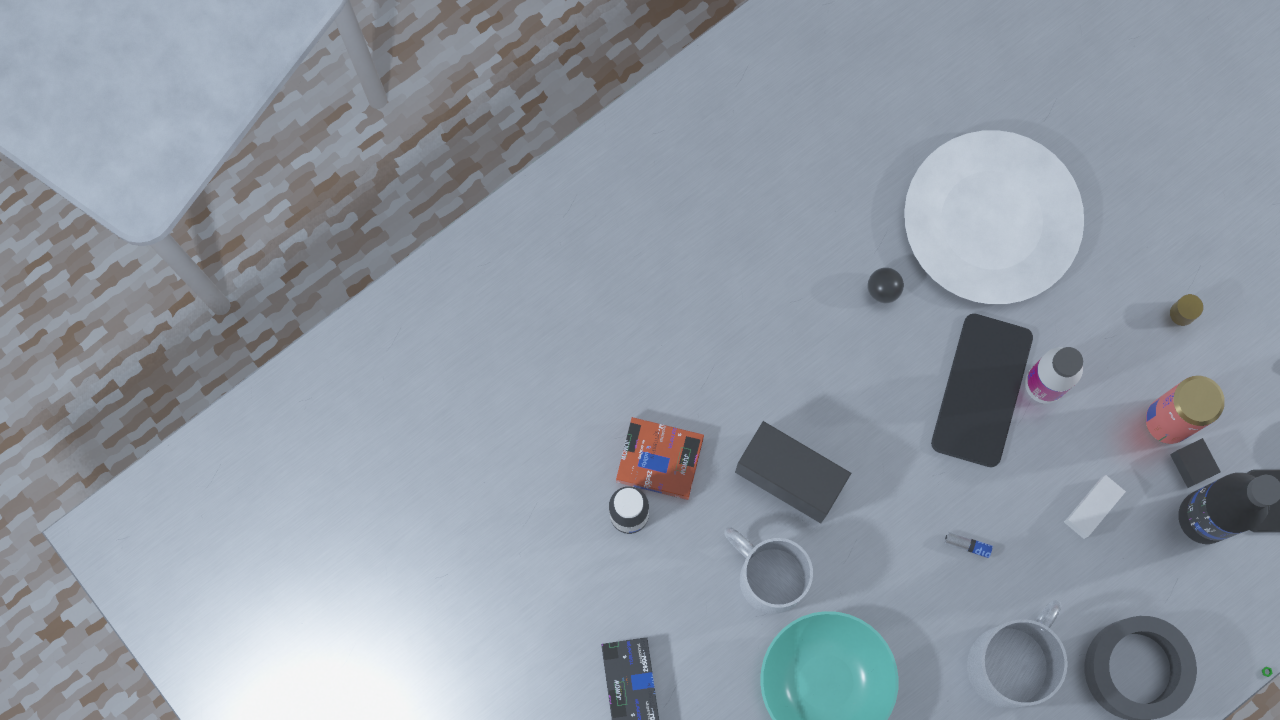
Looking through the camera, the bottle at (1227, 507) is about 215 centimetres away.
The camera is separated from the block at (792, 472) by 224 centimetres.
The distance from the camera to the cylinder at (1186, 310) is 232 centimetres.
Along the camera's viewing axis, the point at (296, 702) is 227 centimetres out.
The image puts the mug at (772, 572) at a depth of 230 centimetres.
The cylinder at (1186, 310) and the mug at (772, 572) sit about 54 centimetres from each other.
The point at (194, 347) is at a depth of 305 centimetres.
